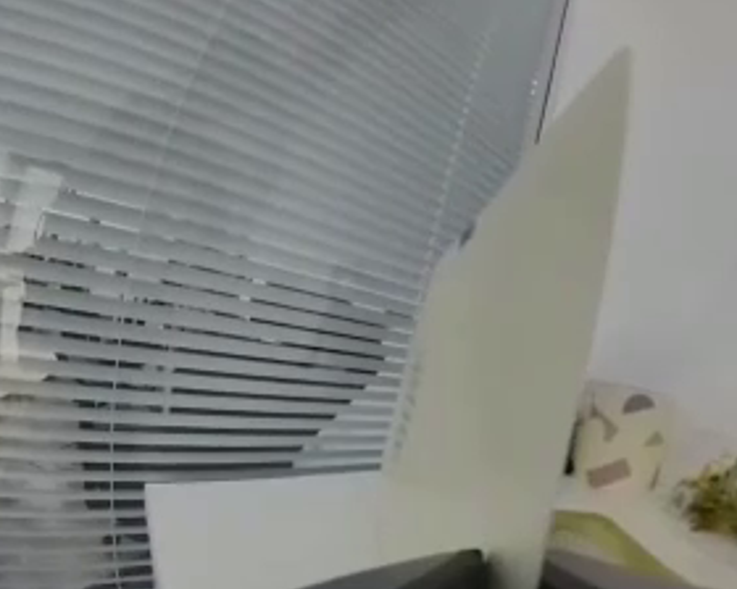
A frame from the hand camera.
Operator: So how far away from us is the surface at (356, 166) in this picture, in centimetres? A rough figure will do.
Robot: 54 cm
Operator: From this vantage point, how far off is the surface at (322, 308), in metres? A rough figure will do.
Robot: 0.53 m
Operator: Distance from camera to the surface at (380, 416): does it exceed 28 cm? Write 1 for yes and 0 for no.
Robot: 1
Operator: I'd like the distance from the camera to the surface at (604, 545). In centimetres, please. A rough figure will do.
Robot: 29 cm
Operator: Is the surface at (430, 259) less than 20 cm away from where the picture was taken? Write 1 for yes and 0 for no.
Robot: 0
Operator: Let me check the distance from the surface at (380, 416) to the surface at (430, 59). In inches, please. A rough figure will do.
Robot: 22 in
